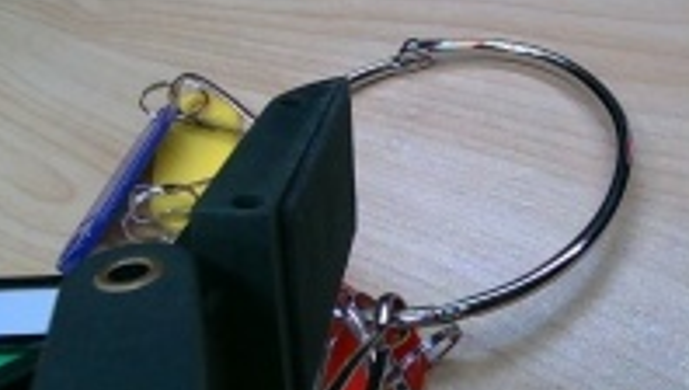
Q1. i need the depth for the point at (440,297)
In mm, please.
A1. Its depth is about 157 millimetres.

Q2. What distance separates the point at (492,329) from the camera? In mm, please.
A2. It's about 149 millimetres away.

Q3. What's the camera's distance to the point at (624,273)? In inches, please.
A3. 5.8 inches from the camera.

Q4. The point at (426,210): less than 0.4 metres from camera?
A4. Yep.

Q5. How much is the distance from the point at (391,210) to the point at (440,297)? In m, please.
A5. I get 0.026 metres.

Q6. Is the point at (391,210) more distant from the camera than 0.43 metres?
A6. Nope.

